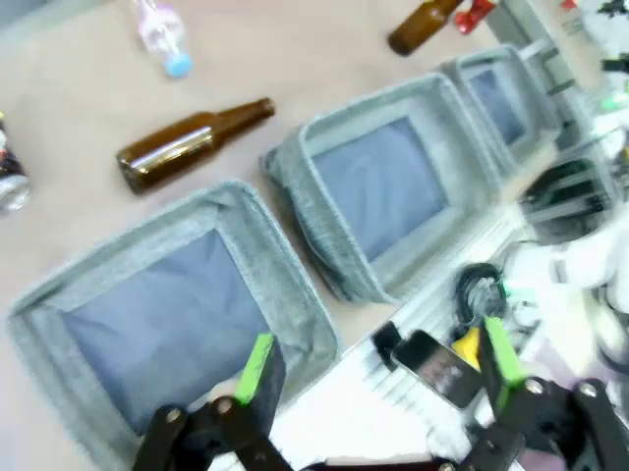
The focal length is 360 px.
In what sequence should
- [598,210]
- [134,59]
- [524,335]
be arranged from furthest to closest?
[598,210], [524,335], [134,59]

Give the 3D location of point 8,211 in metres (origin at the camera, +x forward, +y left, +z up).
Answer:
(0.301, 0.354, 0.034)

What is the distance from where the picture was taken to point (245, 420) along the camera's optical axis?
88 millimetres

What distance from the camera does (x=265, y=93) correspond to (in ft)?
1.469

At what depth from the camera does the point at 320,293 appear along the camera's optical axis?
18.08 inches

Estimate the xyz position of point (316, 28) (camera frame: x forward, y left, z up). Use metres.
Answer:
(0.496, -0.004, 0.336)

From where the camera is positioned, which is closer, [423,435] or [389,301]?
[389,301]

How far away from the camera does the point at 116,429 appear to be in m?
0.304

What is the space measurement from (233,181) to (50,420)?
0.348 meters

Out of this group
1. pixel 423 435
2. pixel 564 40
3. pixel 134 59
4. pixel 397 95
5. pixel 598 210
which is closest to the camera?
pixel 134 59

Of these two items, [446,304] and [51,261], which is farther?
[446,304]

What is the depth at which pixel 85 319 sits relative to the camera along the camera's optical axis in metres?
0.324

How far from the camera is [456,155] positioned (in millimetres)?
525

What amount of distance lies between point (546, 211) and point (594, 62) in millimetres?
960

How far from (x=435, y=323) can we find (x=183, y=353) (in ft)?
1.693

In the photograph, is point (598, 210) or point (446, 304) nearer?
point (446, 304)

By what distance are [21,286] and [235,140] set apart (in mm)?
315

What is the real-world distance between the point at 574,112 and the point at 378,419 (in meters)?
1.589

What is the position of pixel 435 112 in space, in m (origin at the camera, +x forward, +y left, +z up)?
(0.512, -0.191, 0.202)

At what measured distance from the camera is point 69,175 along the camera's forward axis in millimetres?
338

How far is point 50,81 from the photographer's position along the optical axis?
0.332 meters

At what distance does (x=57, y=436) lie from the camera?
0.940 feet

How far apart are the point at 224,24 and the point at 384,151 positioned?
0.996 feet
